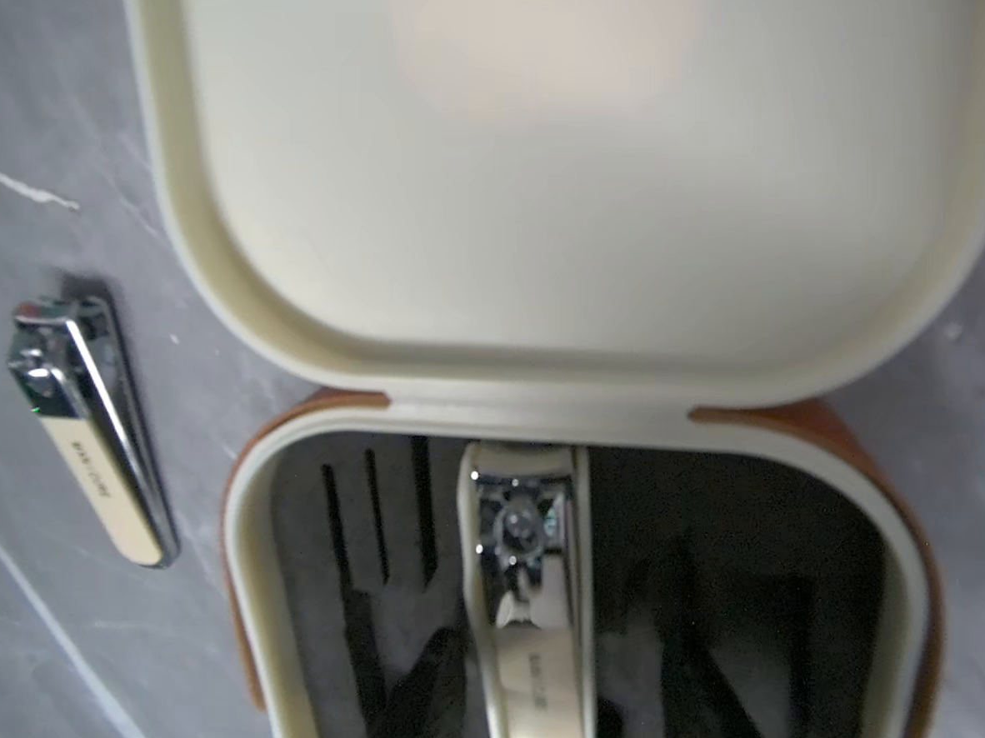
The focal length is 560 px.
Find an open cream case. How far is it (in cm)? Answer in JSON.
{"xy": [587, 112], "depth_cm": 7.9}
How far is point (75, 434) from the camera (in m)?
0.106
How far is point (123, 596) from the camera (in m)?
0.130
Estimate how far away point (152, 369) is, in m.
0.109
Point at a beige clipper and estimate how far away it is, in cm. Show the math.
Pixel: (544, 717)
Endpoints: (476, 645), (591, 641)
Span in pixels = sqrt((591 - 476)**2 + (645 - 641)**2) = 115 px
Actual span ~ 1.9 cm
Depth = focal length * actual span / span in pixels = 560 * 1.9 / 115 = 9.3 cm
